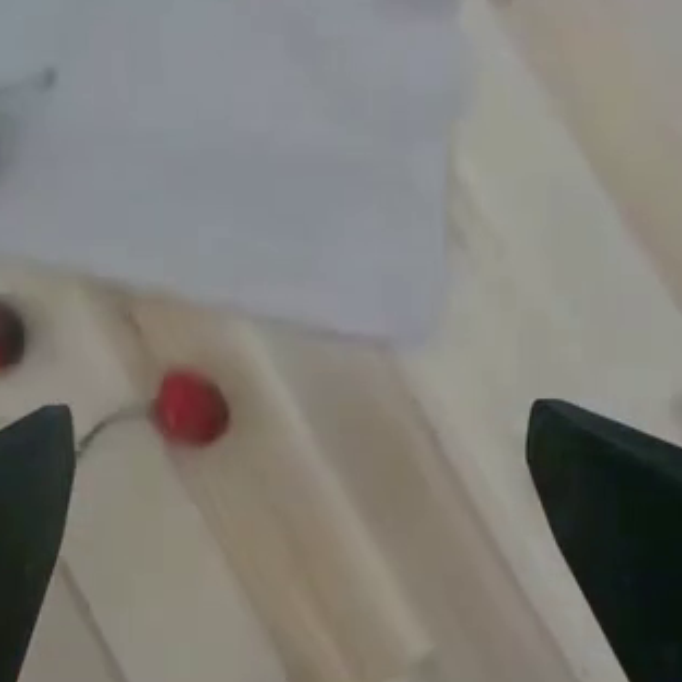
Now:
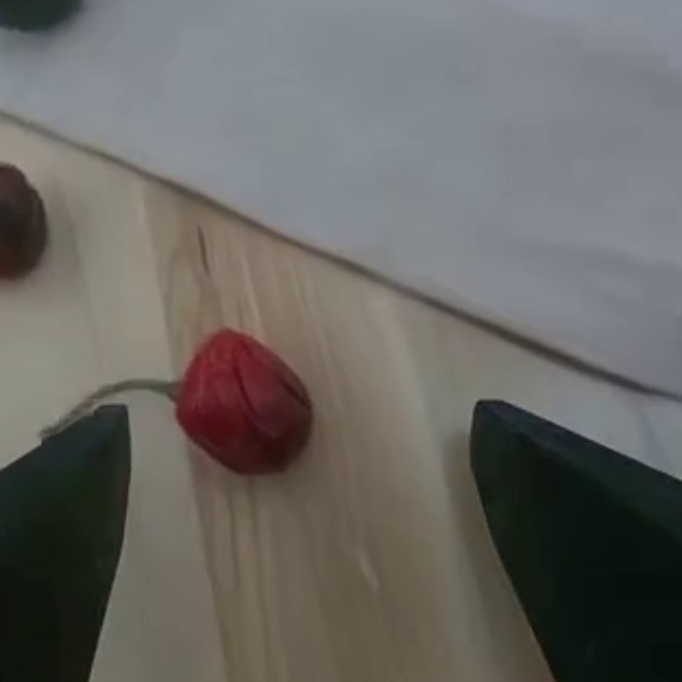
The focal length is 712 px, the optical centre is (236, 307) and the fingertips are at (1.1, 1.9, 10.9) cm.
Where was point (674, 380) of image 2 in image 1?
[378, 327]
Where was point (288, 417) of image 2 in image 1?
[221, 415]
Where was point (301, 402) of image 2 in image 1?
[222, 401]
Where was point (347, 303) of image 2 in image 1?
[229, 336]
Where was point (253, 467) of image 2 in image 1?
[200, 443]
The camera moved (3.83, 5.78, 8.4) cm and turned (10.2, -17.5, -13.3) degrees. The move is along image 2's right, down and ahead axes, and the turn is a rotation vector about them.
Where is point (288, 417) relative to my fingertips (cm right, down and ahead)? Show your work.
Same point in image 1: (221, 415)
Lens distortion: small
With the camera's turn undone = (221, 415) rotated by (-10.2, 17.5, 13.3) degrees = (404, 576)
Parallax in y = 576 - 417 = 159 px
Pixels from centre = 576 - 307 = 269 px
Depth = (focal length * move down - pixels from centre * move ahead) / parallax = (712 * 5.78 - 269 * 8.4) / 159 = (4115.36 - 2259.6) / 159 = 1855.76 / 159 = 11.7 cm
Right of the camera = (x - centre x) * depth / focal length = (288 - 236) * 11.7 / 712 = 0.9 cm
Down from the camera = (y - centre y) * depth / focal length = (417 - 307) * 11.7 / 712 = 1.8 cm
Offset = (right, down, depth) - fingertips = (0.9, 1.8, 11.7) - (1.1, 1.9, 10.9) = (-0.2, -0.1, 0.8) cm
Would the fingertips close on that exact spot? maybe
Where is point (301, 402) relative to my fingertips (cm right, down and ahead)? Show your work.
Same point in image 1: (222, 401)
Lens distortion: small
With the camera's turn undone = (222, 401) rotated by (-10.2, 17.5, 13.3) degrees = (409, 561)
Parallax in y = 561 - 402 = 159 px
Pixels from centre = 561 - 307 = 254 px
Depth = (focal length * move down - pixels from centre * move ahead) / parallax = (712 * 5.78 - 254 * 8.4) / 159 = (4115.36 - 2133.6) / 159 = 1981.76 / 159 = 12.5 cm
Right of the camera = (x - centre x) * depth / focal length = (301 - 236) * 12.5 / 712 = 1.1 cm
Down from the camera = (y - centre y) * depth / focal length = (402 - 307) * 12.5 / 712 = 1.7 cm
Offset = (right, down, depth) - fingertips = (1.1, 1.7, 12.5) - (1.1, 1.9, 10.9) = (0.0, -0.2, 1.6) cm
Would the fingertips close on that exact spot? no
